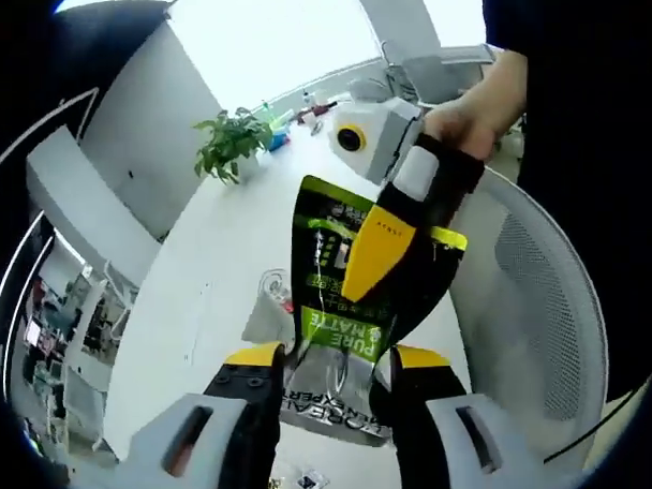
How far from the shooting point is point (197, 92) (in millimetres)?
1730

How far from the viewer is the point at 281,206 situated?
69.8 centimetres

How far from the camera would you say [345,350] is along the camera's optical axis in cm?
10.9

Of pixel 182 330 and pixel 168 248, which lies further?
pixel 168 248

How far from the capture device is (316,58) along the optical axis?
1647 millimetres

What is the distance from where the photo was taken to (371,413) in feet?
0.27

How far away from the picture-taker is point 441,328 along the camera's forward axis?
29.4 centimetres

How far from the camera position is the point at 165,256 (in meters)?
0.88

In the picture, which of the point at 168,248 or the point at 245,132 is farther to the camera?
the point at 168,248

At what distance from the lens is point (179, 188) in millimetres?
2501

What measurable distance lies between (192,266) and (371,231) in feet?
2.52

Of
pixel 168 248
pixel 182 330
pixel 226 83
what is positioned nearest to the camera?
pixel 182 330

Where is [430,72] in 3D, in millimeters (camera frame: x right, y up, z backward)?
(807, 1325, -1230)

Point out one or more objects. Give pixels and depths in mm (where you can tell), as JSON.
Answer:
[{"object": "white mesh chair", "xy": [551, 310]}, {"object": "potted plant", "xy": [233, 145], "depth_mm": 820}]

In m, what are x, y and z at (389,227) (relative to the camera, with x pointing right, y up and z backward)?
(0.033, 0.009, -0.113)

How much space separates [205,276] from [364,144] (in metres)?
0.64

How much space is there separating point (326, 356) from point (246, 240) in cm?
60.2

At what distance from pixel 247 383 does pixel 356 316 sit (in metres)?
0.07
